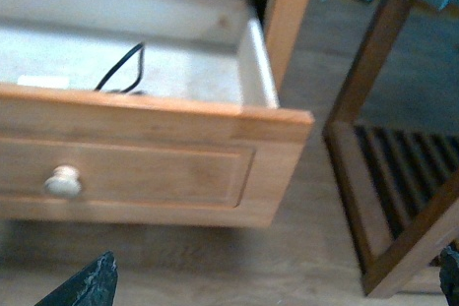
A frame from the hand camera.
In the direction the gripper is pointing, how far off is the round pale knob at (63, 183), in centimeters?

17.0 cm

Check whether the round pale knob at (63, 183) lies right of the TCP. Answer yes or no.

no

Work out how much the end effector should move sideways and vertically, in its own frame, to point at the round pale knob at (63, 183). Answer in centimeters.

13.9 cm left, 8.1 cm down

